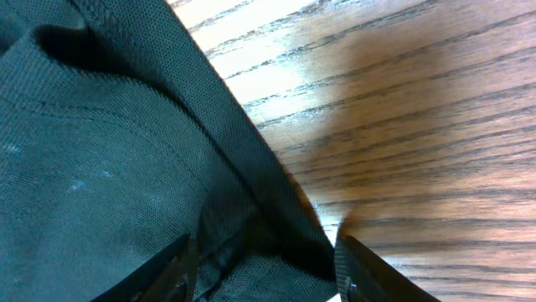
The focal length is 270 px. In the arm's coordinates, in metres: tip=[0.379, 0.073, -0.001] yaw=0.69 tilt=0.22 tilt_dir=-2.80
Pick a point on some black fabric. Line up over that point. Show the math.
Black fabric: at (138, 163)
Going straight down, the gripper lands at: (268, 239)
Error right in the picture ≈ -0.050 m
Error up in the picture ≈ 0.026 m
Picture right, in the arm's axes = (cos(yaw), sin(yaw)) = (cos(0.69), sin(0.69)) = (0.771, 0.637)
Picture up, in the arm's axes = (-sin(yaw), cos(yaw)) = (-0.637, 0.771)
Move = error right × picture right + error up × picture up = -0.050 × (0.771, 0.637) + 0.026 × (-0.637, 0.771) = (-0.055, -0.012) m
Target = tip + move = (0.379, 0.073) + (-0.055, -0.012) = (0.324, 0.061) m
Length of the move = √((-0.055)² + (-0.012)²) = 0.056 m
Lined up before the move (within 0.02 m)? 0.056 ≥ 0.02, so no
